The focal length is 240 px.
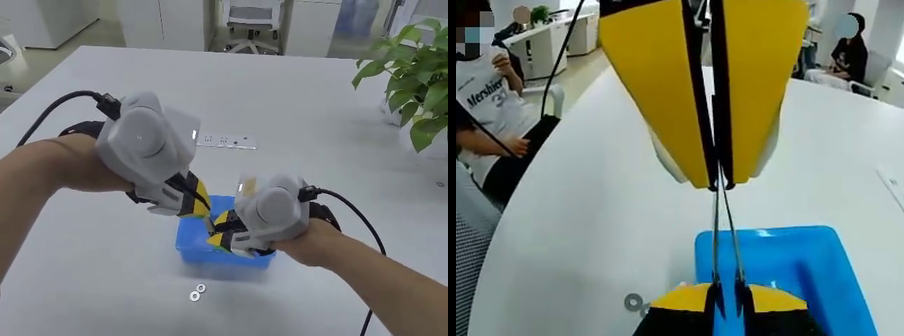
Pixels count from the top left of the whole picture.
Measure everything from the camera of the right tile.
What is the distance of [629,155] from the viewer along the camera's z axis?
32.9cm

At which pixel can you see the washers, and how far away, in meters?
(636,302), 0.177 meters

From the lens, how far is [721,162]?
0.209ft

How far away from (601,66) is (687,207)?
3408mm

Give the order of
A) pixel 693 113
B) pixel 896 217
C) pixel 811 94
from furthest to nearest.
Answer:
pixel 811 94
pixel 896 217
pixel 693 113

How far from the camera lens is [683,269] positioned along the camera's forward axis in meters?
0.20

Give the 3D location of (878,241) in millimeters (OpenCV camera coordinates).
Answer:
(241, 92, 210)

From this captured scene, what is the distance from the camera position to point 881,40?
8.013 ft

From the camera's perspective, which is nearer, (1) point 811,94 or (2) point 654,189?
(2) point 654,189

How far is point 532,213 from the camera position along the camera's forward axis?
244mm

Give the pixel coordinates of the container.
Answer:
(808, 276)

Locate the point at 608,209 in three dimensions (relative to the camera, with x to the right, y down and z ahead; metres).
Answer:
(-0.081, 0.044, 0.256)

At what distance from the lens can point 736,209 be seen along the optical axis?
10.15 inches

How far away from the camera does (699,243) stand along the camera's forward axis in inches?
6.54

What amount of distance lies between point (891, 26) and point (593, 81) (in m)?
4.58

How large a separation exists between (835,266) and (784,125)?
0.32 m

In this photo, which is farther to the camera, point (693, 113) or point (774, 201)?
point (774, 201)

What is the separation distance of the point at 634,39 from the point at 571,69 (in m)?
3.69

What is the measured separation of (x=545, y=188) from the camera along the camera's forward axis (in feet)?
0.90
